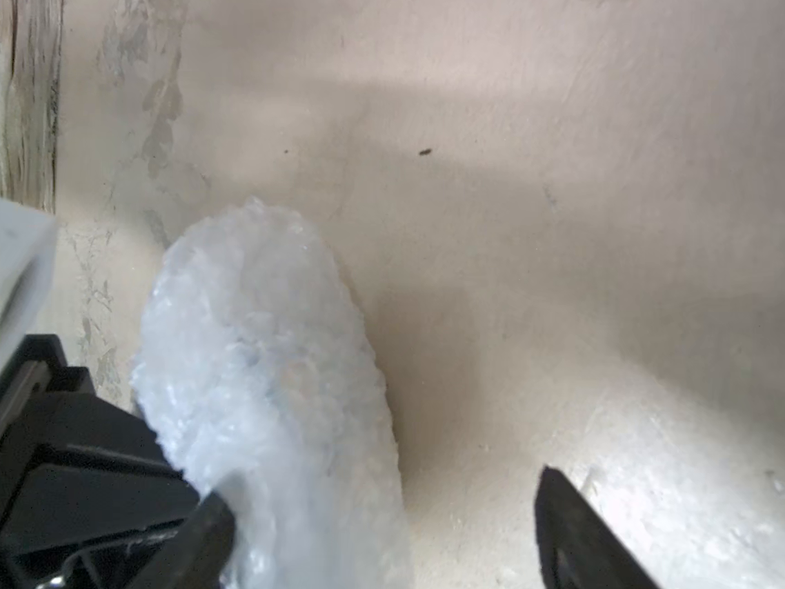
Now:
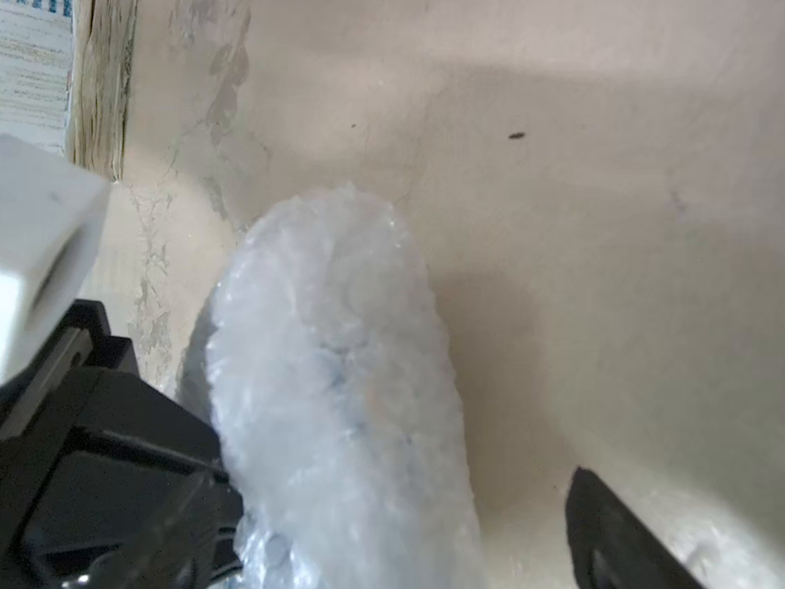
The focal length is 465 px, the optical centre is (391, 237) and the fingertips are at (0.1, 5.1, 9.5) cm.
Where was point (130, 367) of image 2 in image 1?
[88, 389]
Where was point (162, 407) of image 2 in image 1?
[121, 420]
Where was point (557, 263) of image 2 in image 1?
[465, 256]
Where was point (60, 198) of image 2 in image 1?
[15, 233]
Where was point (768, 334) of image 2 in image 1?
[621, 294]
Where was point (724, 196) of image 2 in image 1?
[581, 189]
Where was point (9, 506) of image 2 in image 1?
out of view
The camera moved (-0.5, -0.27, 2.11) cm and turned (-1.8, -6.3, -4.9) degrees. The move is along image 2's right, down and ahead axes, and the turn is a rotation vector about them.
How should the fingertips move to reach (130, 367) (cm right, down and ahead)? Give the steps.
Match in image 1: (88, 389)
Lens distortion: small, but non-square pixels can throw off triangulation
Estimated depth ≈ 16.7 cm
Right of the camera ≈ -9.4 cm
Down from the camera ≈ 4.4 cm
From the fingertips = (right, down, depth) - fingertips = (-9.4, 4.4, 16.7) - (0.1, 5.1, 9.5) = (-9.5, -0.7, 7.2) cm
Would closing now pinch that exact spot? no
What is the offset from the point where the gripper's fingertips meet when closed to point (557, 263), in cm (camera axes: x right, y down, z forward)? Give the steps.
Match in image 1: (465, 256)
Lens distortion: small
Without the rotation = (465, 256) rotated by (1.8, 6.3, 4.9) degrees = (517, 250)
Parallax in x = 517 - 557 = -40 px
Pixels from centre = 517 - 391 = 126 px
Depth = (focal length · move right - pixels from centre · move ahead) / parallax = (465 · (-0.5) - 126 · 2.11) / (-40) = (-232.5 - 265.86) / (-40) = -498.36 / (-40) = 12.5 cm
Right of the camera = (x - centre x) · depth / focal length = (557 - 391) · 12.5 / 465 = 4.5 cm
Down from the camera = (y - centre y) · depth / focal length = (263 - 237) · 12.5 / 465 = 0.7 cm
From the fingertips = (right, down, depth) - fingertips = (4.5, 0.7, 12.5) - (0.1, 5.1, 9.5) = (4.4, -4.4, 3.0) cm
Would closing now pinch that exact spot? no
